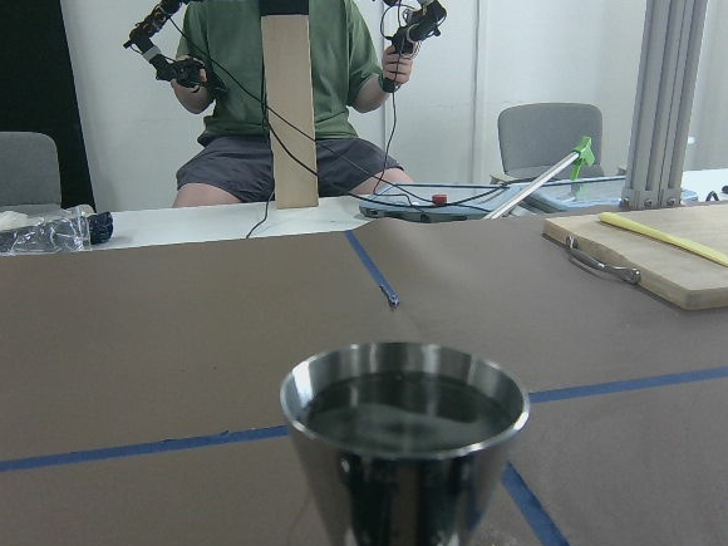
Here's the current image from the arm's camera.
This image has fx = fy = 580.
Prompt: Distance, the spot at pixel column 294, row 382 to the spot at pixel column 412, row 293, in centimetres? Tell me briefly.
Response: It comes to 32.0 cm.

Prompt: What's the camera depth reading for the spot at pixel column 136, row 465, in centimetres? Tell me briefly.
Response: It's about 29.4 cm away.

Prompt: Measure how far the spot at pixel column 175, row 309 and the spot at pixel column 35, row 250 are from each other. [centimetres] Tell me briefly.
Response: Somewhere around 55.0 cm.

Prompt: Judging from the image, how far is the spot at pixel column 161, row 476 from the spot at pixel column 348, row 65, in centimetres? Tell me briefly.
Response: About 155.6 cm apart.

Prompt: Need the closer of the spot at pixel column 161, row 476 and the spot at pixel column 175, row 309 to the camera. Tell me briefly.
Response: Going with the spot at pixel column 161, row 476.

